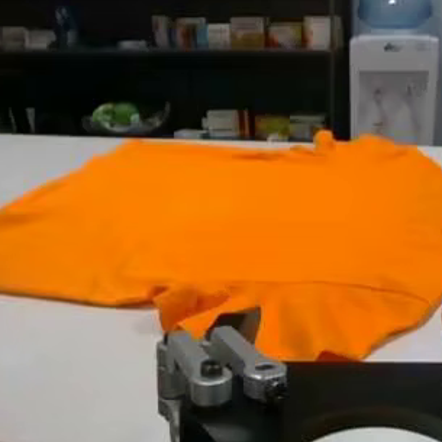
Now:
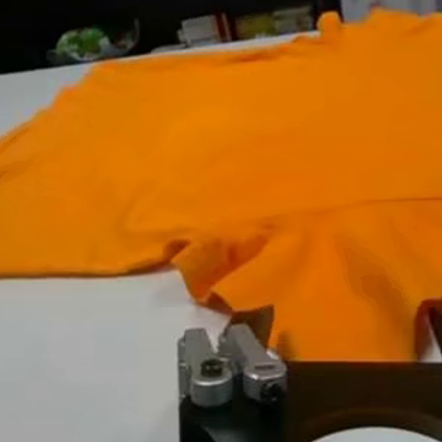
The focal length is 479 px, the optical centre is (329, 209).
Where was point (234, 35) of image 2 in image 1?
[252, 129]
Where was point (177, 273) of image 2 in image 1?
[155, 311]
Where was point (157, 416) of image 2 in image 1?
[118, 406]
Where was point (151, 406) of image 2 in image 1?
[115, 399]
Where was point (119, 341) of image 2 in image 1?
[101, 352]
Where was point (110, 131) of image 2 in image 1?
[127, 197]
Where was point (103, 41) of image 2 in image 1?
[135, 116]
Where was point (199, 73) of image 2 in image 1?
[209, 162]
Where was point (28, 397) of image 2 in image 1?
[24, 381]
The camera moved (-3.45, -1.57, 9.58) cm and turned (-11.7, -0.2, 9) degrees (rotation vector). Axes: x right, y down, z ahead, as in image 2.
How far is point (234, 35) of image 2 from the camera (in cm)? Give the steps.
Match in image 1: (252, 129)
Lens distortion: small
Without the rotation = (252, 129) rotated by (11.7, 0.2, -9) degrees = (229, 38)
Parallax in x = 229 - 234 = -5 px, too small to triangulate
Depth by eye ≈ 190.9 cm
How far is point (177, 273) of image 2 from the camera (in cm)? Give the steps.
Match in image 1: (155, 311)
Lens distortion: small
Without the rotation = (155, 311) rotated by (11.7, 0.2, -9) degrees = (172, 237)
Parallax in y = 237 - 273 = -36 px
Pixels from centre = 237 - 209 = 28 px
Depth = (focal length * move down - pixels from centre * move ahead) / parallax = (479 * (-1.57) - 28 * 9.58) / (-36) = (-752.03 - 268.24) / (-36) = -1020.27 / (-36) = 28.3 cm
